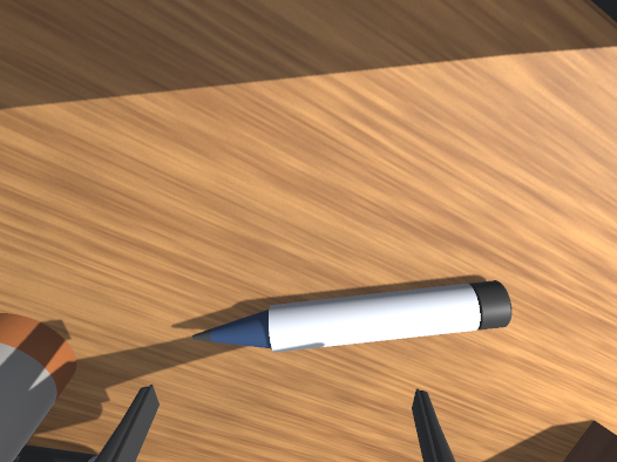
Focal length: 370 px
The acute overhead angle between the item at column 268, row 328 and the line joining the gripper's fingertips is 7 degrees.
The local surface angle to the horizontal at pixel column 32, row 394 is 90 degrees.
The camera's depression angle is 63 degrees.
